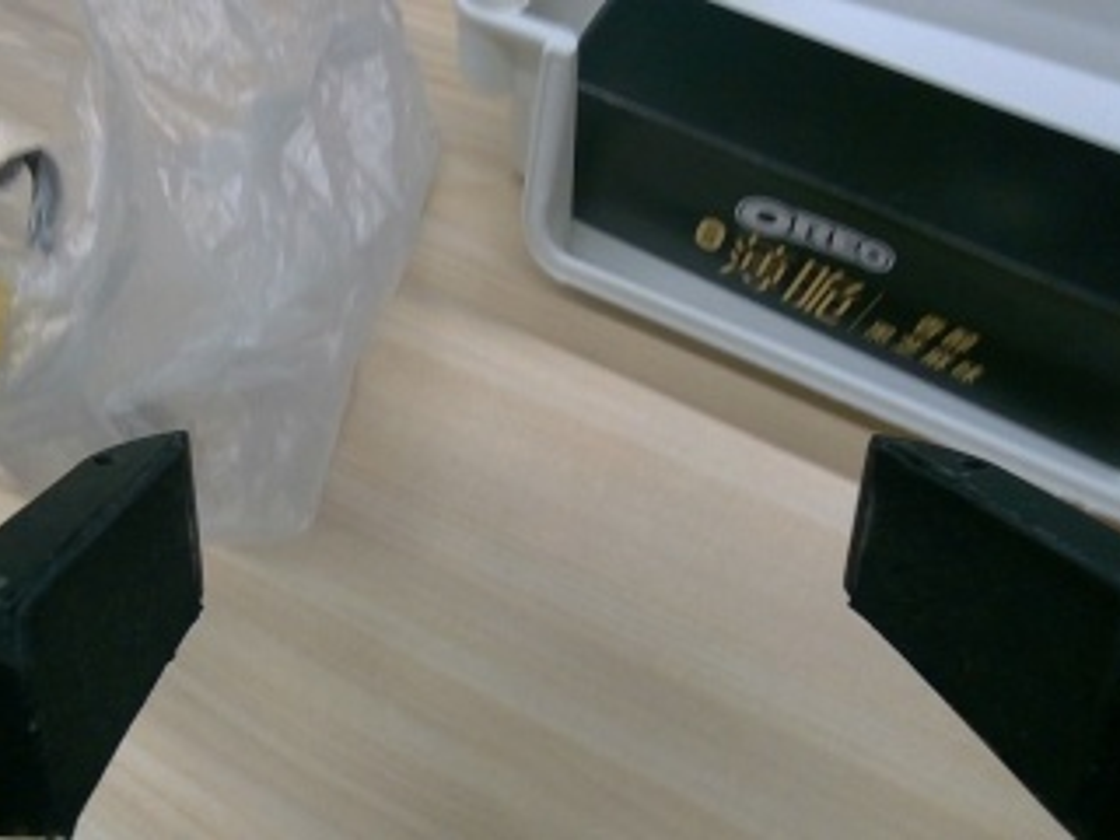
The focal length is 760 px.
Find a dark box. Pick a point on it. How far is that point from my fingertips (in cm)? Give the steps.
Where the fingertips would meet: at (513, 463), depth ≈ 11.2 cm
Dark box: at (936, 229), depth ≈ 18.3 cm
Ahead = object depth − fingertip depth = 18.3 − 11.2 = 7.1 cm
Right of the fingertips ≈ 10.8 cm
Down from the fingertips ≈ -5.2 cm
Total distance = √(ahead² + right² + down²) = √(7.1² + 10.8² + (-5.2)²) = 13.9 cm
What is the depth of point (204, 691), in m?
0.194
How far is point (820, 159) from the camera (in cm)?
19.1
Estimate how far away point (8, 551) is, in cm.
6.7
